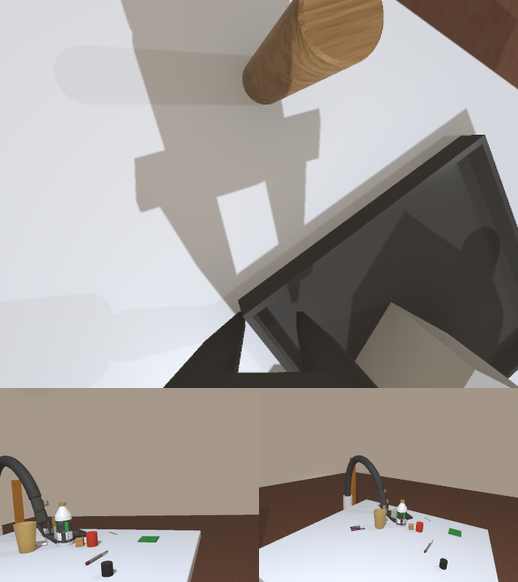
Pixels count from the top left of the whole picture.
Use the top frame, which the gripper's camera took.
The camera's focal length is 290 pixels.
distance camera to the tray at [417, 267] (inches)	6.9
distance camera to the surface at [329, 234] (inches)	6.3
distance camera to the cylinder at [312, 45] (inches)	2.6
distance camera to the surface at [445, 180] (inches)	6.7
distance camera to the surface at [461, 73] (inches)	6.4
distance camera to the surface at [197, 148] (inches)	5.5
